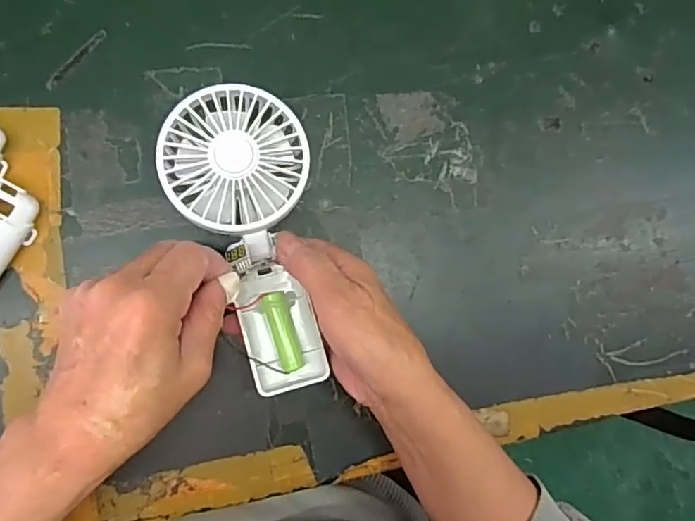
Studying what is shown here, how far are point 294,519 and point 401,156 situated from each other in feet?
0.84

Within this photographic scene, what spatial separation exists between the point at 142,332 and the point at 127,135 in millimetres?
163

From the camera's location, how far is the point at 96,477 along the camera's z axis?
0.815 ft

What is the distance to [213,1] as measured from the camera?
1.202ft

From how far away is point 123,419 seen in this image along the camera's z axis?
9.77 inches

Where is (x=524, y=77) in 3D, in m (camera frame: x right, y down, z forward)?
(0.128, -0.134, 0.409)

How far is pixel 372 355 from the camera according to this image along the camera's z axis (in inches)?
11.54

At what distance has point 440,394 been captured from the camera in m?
0.31

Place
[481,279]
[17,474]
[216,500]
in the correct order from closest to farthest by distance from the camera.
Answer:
[17,474]
[216,500]
[481,279]

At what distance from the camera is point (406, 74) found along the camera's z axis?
392 mm

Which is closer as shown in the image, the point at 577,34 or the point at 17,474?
the point at 17,474

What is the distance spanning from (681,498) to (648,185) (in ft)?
3.54

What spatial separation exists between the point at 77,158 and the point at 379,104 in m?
0.20

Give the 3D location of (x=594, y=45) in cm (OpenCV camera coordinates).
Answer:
(18.4, -16.0, 42.1)

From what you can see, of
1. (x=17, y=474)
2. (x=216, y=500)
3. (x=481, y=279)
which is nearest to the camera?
(x=17, y=474)

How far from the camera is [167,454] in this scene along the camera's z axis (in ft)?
1.14

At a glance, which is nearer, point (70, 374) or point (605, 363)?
point (70, 374)

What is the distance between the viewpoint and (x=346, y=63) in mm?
385

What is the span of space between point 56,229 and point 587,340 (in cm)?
37.2

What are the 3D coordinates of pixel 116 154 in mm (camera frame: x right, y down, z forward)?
(-149, -68, 351)

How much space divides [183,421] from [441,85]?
0.952ft

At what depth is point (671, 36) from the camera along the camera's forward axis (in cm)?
43.6
